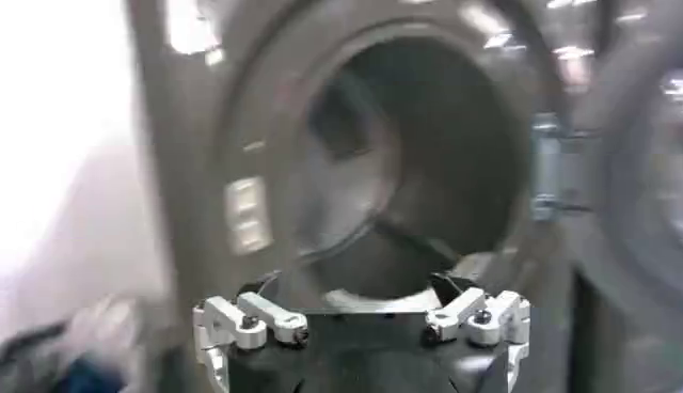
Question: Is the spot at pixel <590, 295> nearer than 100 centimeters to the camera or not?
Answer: yep

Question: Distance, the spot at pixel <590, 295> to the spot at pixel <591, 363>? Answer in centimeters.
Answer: 11.5 centimeters

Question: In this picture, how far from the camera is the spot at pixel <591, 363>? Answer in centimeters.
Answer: 57.0 centimeters

